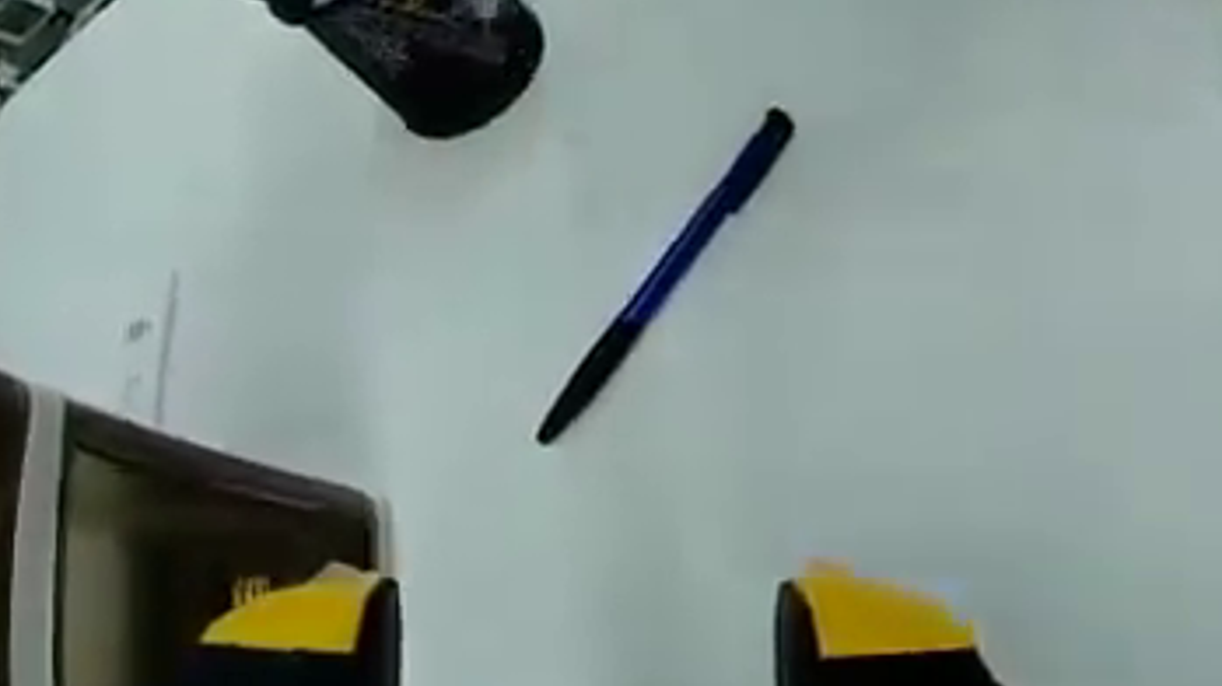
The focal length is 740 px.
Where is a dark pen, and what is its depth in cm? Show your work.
Pixel: (765, 148)
Endpoints: (541, 443), (788, 116)
Size in the image = sqrt((788 - 541)^2 + (443 - 116)^2) = 410 px
Real size: about 14.5 cm
Depth = focal length * real size / size in the image = 740 * 14.5 / 410 = 26.2 cm
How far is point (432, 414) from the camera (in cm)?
27.4
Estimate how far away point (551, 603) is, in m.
0.222
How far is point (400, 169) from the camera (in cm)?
34.2
